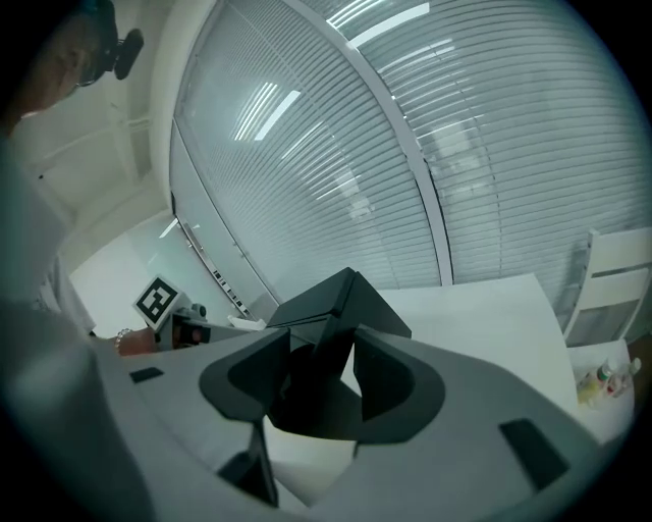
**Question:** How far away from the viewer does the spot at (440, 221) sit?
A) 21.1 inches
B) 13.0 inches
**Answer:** B

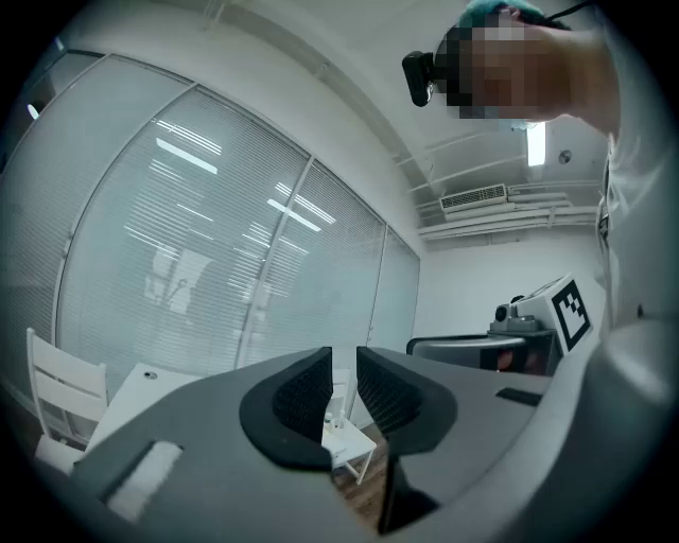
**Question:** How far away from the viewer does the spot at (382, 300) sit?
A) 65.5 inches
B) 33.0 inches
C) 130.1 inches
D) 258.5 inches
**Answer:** A

